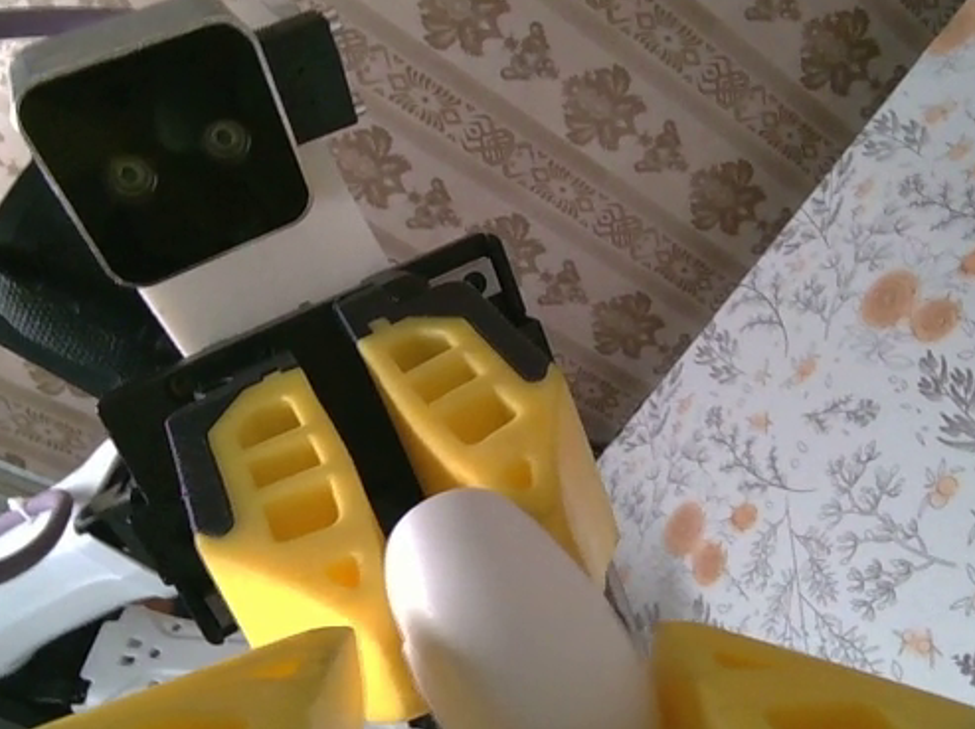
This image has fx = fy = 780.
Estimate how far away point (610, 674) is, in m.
0.08
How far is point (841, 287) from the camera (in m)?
0.52
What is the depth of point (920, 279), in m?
0.46
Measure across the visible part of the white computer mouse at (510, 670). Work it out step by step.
True size ≈ 2.3 cm
Edge pixels: (434, 717), (610, 611)
Size in pixels = √((610 - 434)² + (717 - 611)²) = 205 px
